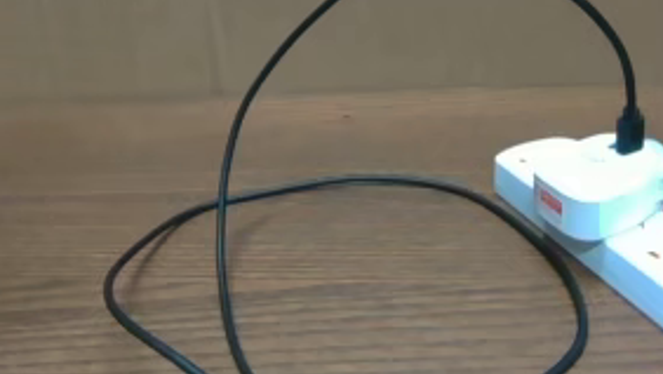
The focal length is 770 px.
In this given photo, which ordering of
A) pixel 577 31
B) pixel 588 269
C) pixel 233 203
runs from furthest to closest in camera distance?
pixel 577 31 → pixel 233 203 → pixel 588 269

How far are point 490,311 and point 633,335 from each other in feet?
0.219

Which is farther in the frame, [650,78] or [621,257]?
[650,78]

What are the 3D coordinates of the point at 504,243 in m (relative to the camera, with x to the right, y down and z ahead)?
(0.097, 0.031, 0.439)

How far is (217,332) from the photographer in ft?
1.282

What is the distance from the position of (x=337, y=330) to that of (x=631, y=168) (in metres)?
0.168

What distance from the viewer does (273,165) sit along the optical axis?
0.537 m

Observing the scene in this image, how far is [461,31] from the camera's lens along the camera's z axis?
1.992ft

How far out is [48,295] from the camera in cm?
42.8

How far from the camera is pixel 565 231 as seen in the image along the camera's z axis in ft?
1.295

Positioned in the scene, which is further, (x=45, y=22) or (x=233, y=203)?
(x=45, y=22)

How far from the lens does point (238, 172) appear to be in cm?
53.4

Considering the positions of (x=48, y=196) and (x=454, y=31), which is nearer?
(x=48, y=196)

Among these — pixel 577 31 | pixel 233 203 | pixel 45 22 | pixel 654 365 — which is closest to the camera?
pixel 654 365

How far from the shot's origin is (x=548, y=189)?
0.396 m

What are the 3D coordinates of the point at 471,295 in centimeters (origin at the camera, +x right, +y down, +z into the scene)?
(7.2, 5.5, 40.2)

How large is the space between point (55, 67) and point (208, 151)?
0.196 m

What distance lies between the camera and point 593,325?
1.228 ft

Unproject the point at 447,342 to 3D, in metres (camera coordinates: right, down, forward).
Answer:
(0.055, 0.074, 0.374)

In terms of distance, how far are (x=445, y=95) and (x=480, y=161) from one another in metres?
0.113

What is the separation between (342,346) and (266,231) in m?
0.112

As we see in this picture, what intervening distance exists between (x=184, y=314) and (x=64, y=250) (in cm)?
10.7

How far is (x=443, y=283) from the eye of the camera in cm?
41.1
